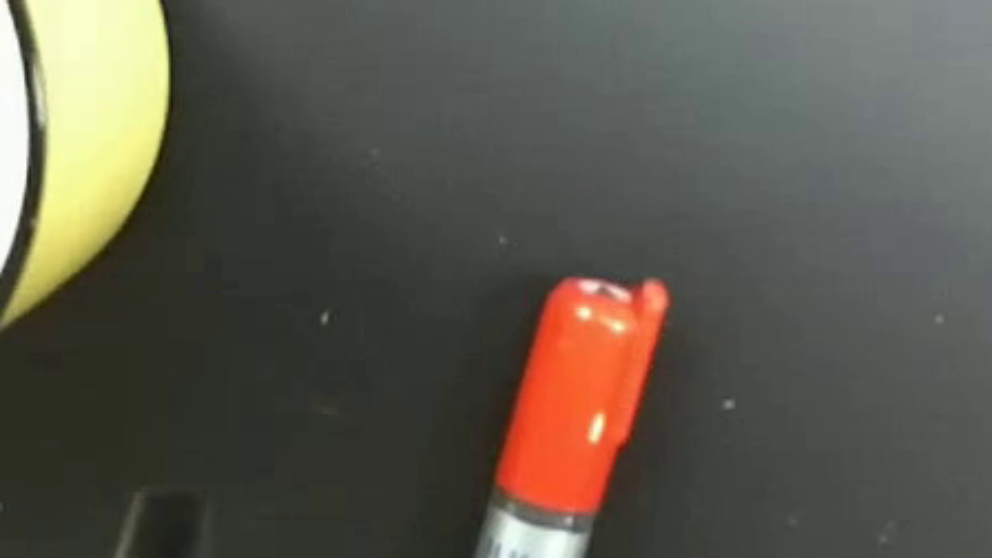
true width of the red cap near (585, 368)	2 centimeters
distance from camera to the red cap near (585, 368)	26 centimeters
